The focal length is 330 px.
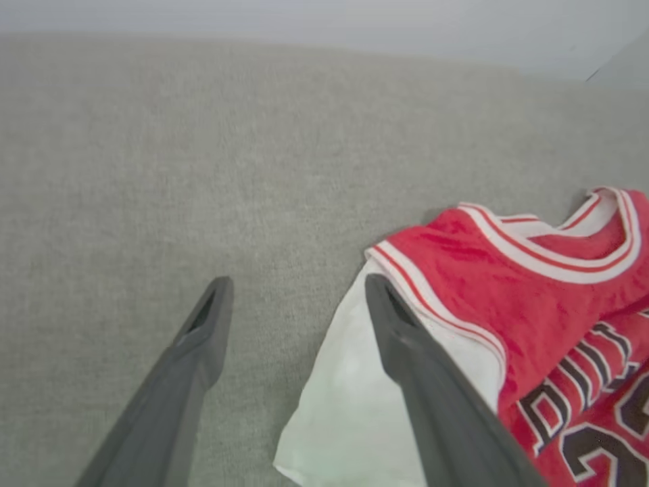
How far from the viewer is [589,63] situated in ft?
1.896

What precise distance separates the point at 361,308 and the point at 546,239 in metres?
0.148

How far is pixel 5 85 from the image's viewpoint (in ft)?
0.670

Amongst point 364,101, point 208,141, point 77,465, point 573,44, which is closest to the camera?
point 77,465

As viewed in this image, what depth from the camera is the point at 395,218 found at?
232mm

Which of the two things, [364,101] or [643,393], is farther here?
[364,101]

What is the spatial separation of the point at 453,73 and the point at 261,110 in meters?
0.208

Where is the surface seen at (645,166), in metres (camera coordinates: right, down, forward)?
(0.344, -0.082, 0.358)

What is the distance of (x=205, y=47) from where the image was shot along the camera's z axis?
260mm

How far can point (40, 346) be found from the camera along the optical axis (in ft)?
0.504

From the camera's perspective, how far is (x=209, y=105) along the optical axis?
0.772 feet

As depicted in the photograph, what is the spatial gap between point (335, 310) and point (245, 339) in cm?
5.4

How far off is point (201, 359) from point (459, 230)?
0.624 ft

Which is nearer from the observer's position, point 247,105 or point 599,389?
point 599,389

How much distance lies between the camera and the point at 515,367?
7.36 inches

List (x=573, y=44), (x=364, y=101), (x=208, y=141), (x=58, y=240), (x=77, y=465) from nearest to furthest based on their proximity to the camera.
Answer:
(x=77, y=465)
(x=58, y=240)
(x=208, y=141)
(x=364, y=101)
(x=573, y=44)

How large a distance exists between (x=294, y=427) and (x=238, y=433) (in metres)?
0.028

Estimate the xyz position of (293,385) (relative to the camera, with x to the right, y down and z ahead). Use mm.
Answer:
(-17, 76, 177)

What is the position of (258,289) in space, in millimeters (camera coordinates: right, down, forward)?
(-39, 27, 190)

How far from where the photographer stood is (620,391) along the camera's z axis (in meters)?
0.207

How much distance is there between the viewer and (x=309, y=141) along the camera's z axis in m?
0.243

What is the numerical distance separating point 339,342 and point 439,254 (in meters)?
0.083

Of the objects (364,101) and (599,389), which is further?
(364,101)
